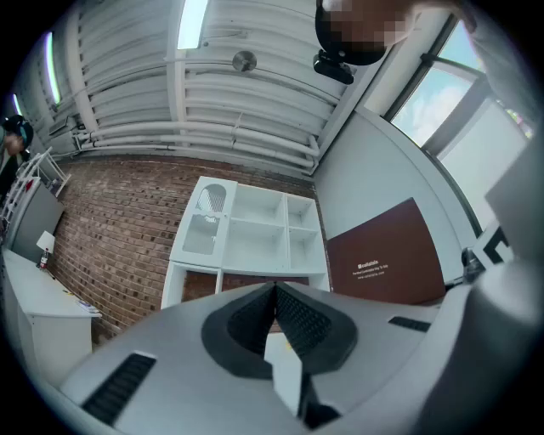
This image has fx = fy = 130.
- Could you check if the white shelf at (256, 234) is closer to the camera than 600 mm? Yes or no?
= no
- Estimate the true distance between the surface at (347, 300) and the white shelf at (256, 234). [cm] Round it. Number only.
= 95
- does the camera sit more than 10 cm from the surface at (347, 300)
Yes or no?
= no
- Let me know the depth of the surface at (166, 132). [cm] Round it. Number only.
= 115
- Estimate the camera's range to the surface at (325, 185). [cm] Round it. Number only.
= 149
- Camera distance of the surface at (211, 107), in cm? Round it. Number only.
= 117
